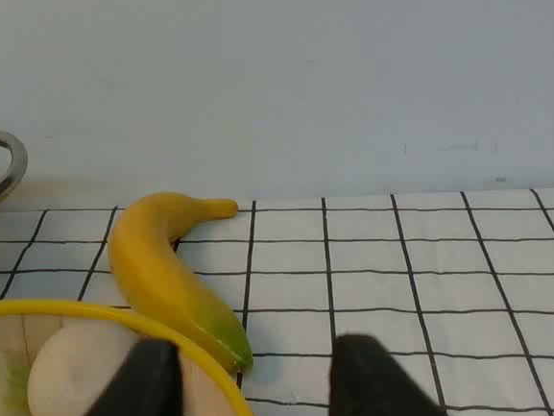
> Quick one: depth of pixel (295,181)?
approx. 23.8 inches
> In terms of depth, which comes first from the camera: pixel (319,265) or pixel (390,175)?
pixel (319,265)
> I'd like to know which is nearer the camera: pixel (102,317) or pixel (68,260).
pixel (102,317)
